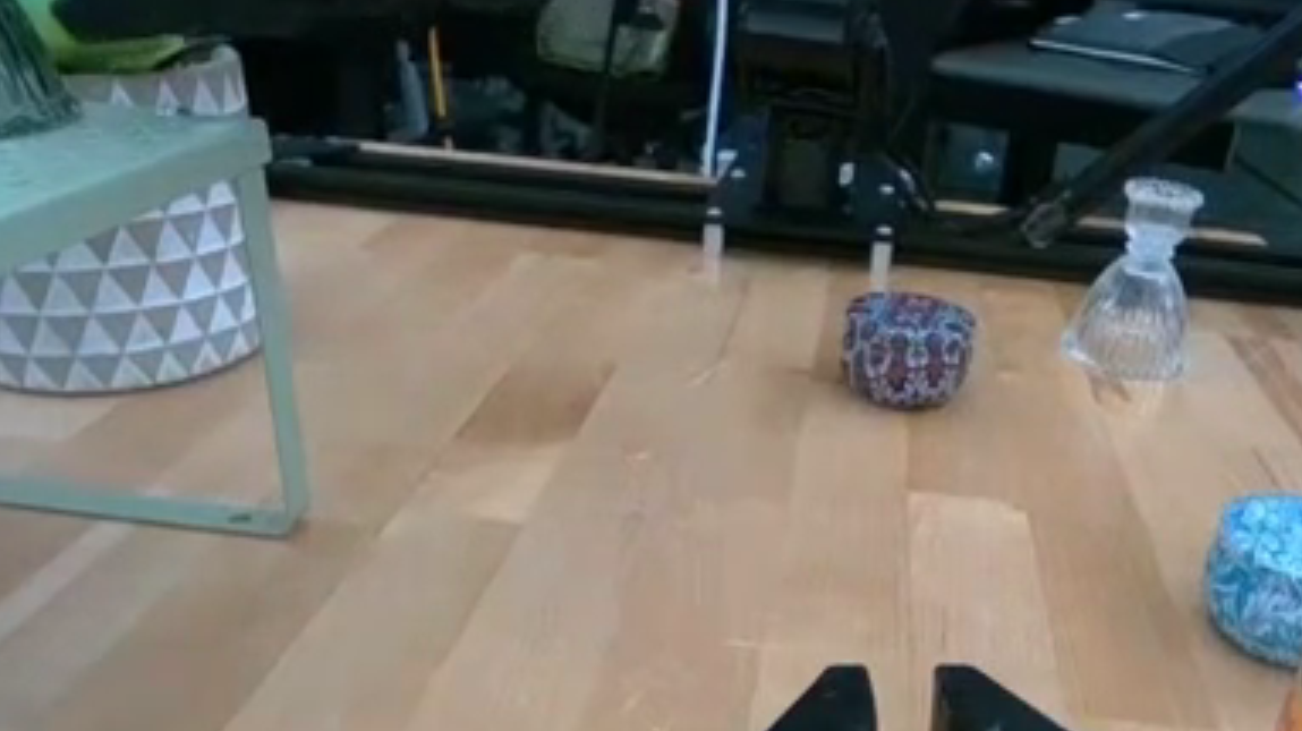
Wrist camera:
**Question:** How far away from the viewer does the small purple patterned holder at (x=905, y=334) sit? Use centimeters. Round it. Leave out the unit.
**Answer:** 51

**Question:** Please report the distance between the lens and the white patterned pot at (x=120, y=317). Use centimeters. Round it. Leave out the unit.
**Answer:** 46

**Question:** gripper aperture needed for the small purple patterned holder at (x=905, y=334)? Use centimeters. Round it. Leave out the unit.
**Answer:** 6

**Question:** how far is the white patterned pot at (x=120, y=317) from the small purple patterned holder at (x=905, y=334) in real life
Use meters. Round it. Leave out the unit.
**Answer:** 0.34

